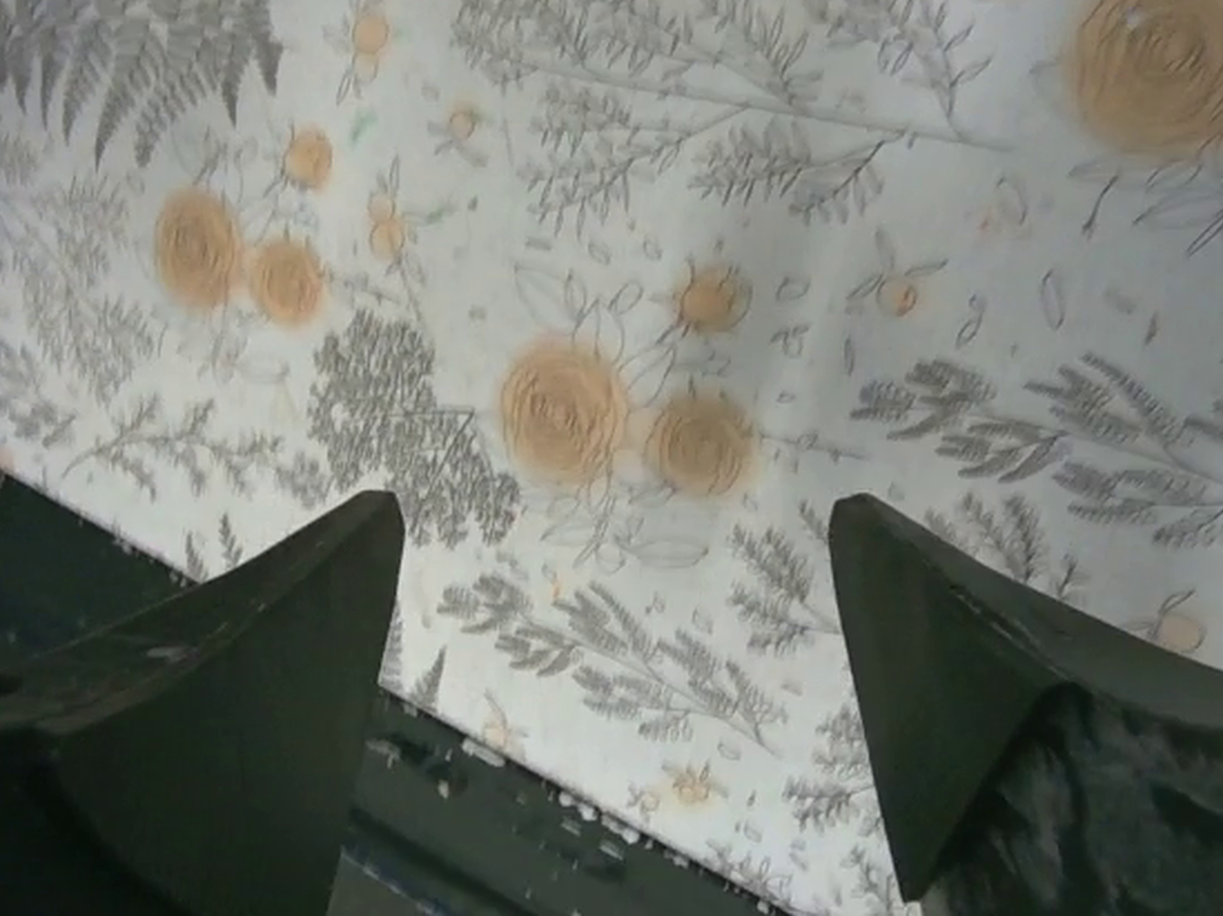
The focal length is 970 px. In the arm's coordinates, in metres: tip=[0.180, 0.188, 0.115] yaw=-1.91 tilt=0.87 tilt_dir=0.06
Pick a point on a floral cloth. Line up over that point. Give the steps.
Floral cloth: pixel (286, 190)
Where the gripper would land: (798, 427)
Gap right in the picture ≈ -0.166 m
Gap up in the picture ≈ 0.070 m
Picture right, in the arm's axes = (cos(yaw), sin(yaw)) = (cos(-1.91), sin(-1.91)) = (-0.333, -0.943)
Picture up, in the arm's axes = (-sin(yaw), cos(yaw)) = (0.943, -0.333)
Move = gap right * picture right + gap up * picture up = -0.166 * (-0.333, -0.943) + 0.070 * (0.943, -0.333) = (0.121, 0.133) m
Goal = tip + move = (0.180, 0.188) + (0.121, 0.133) = (0.301, 0.321) m
Length of the move = sqrt(0.121^2 + 0.133^2) = 0.180 m
Lined up before the move (within 0.02 m)? 0.180 >= 0.02, so no
